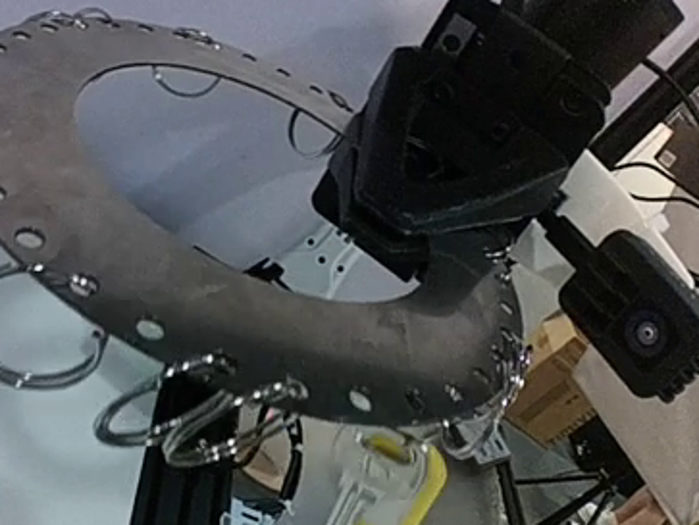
1. Please determine how far apart point [399, 399] and point [584, 37] are. [cm]
It comes to 20.3 cm.
2. what is distance of point [584, 37] to the camera
[cm]
Close to 24.8 cm.
3. How far away does point [25, 143] sit from the point where this was shot, in cm?
It's 10.3 cm away.
4. which is deeper point [542, 45] or point [399, 399]
Point [542, 45] is more distant.
5. how about point [220, 254], is it farther than 100 cm from the camera
Return a boolean.
false
6. Please determine how far apart point [25, 143] and point [542, 45] are. [cm]
Around 16.3 cm, point to point.
7. Give me the depth of point [276, 85]. [cm]
Close to 19.0 cm.
